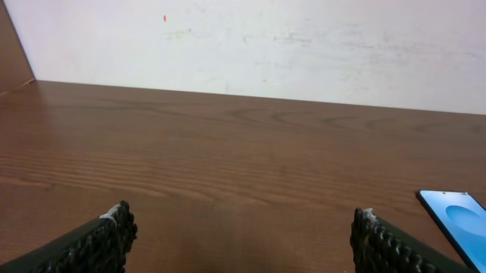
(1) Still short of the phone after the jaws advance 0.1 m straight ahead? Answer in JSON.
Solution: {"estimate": true}
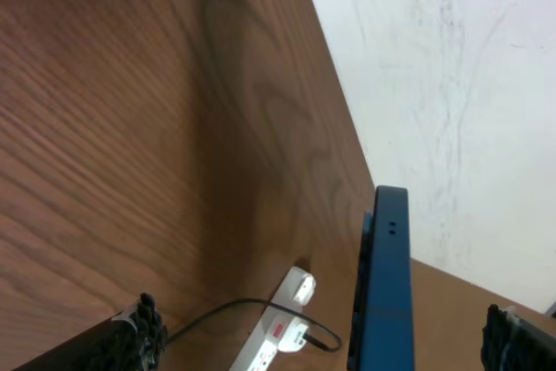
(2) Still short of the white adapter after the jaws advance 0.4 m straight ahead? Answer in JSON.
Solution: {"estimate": false}
